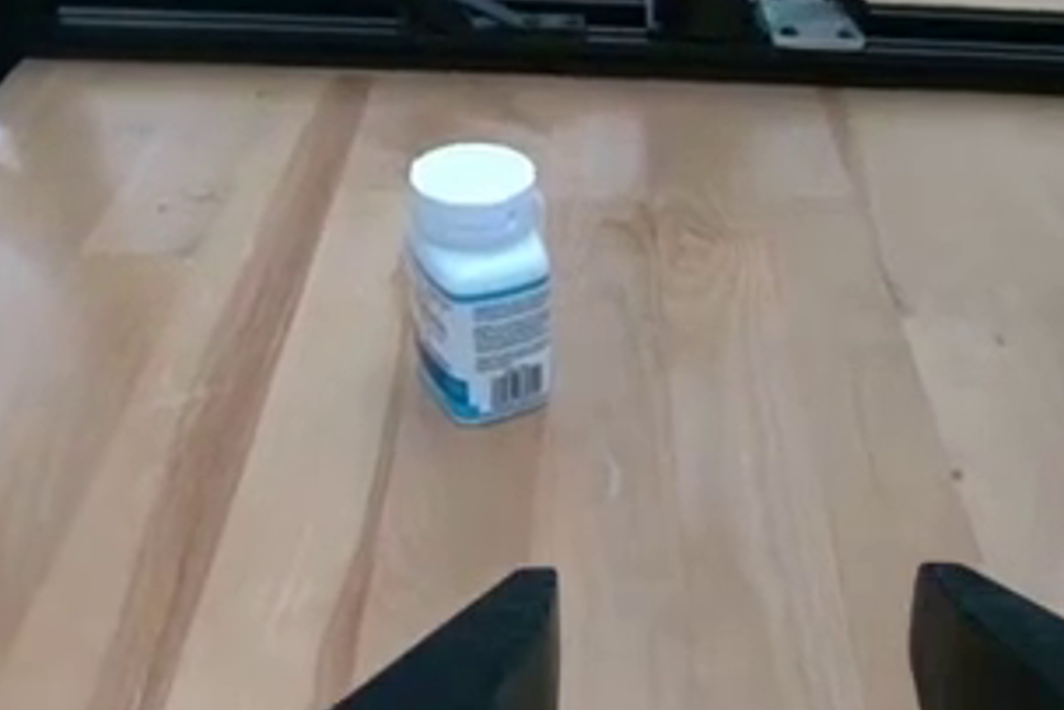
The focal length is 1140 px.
What is the true length of the vial at (474, 211), not its size in pixels? Roughly is fine. -> 92 mm
What's the grasp width for the vial at (474, 211)? Roughly is fine. -> 43 mm
